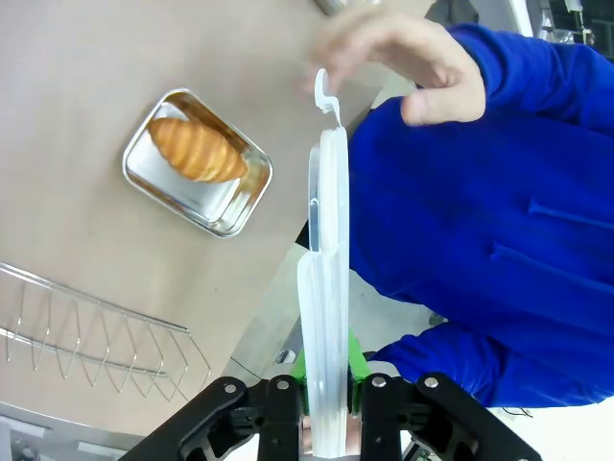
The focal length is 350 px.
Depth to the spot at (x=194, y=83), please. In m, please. Roughly 0.411 m
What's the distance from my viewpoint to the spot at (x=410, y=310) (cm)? Roughly 279.5 cm
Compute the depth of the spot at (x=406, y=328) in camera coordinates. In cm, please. Roughly 284.6 cm
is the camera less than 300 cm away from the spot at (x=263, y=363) Yep
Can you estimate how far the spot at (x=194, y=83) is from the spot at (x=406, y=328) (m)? Roughly 2.808 m
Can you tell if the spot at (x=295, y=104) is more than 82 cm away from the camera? Nope
